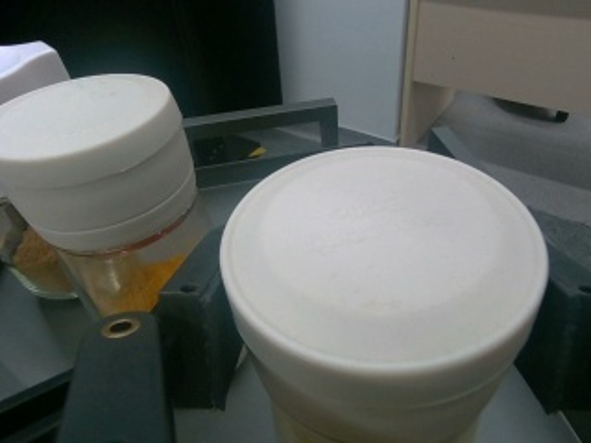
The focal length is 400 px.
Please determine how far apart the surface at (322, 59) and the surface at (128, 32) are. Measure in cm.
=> 74.3 centimetres
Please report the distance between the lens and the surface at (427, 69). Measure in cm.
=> 141.4 centimetres
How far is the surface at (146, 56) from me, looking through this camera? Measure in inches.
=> 61.1 inches
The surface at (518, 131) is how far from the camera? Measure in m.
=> 1.814 metres
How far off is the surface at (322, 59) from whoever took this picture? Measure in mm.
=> 1705 millimetres
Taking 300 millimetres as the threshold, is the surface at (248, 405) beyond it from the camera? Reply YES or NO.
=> NO
